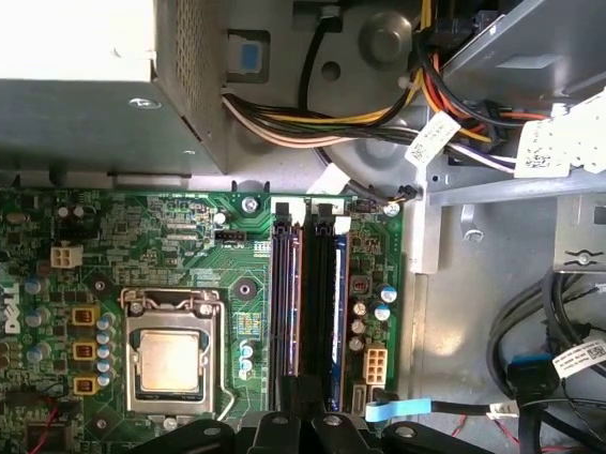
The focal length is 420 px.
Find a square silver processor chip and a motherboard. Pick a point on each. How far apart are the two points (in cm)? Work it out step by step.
Square silver processor chip: at (169, 352), depth ≈ 21.6 cm
Motherboard: at (115, 318), depth ≈ 21.9 cm
Gap across the image ≈ 3.4 cm
Depth gap = 21.9 − 21.6 = 0.3 cm
Straight-line distance = √(gap across the image² + depth gap²) = √(3.4² + 0.3²) = 3.4 cm
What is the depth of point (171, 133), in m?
0.12
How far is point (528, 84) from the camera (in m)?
0.18
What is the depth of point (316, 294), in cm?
20.4
